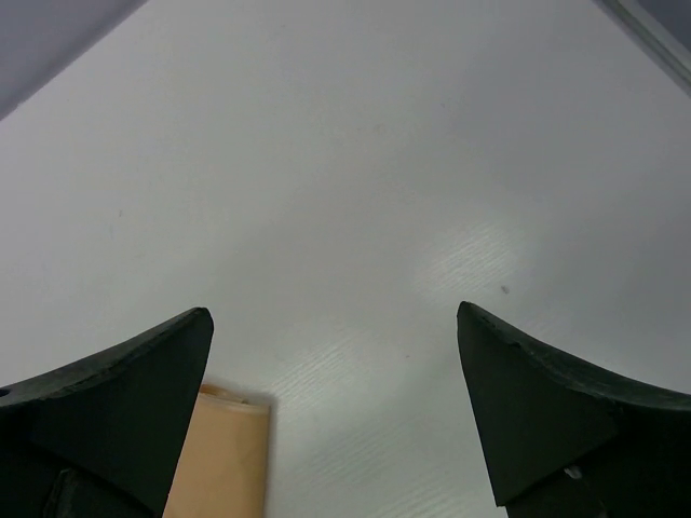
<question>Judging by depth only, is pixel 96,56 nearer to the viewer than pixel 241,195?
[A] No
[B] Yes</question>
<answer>[A] No</answer>
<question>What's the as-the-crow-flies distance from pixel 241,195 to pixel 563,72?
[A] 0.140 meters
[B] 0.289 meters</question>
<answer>[B] 0.289 meters</answer>
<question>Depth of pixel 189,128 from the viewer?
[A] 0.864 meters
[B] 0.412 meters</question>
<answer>[B] 0.412 meters</answer>
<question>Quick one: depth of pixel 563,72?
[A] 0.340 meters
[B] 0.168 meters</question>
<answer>[A] 0.340 meters</answer>
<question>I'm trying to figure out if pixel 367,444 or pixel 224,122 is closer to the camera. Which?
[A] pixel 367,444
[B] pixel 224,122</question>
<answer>[A] pixel 367,444</answer>
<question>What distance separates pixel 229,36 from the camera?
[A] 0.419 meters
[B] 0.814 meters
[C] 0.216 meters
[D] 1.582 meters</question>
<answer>[A] 0.419 meters</answer>
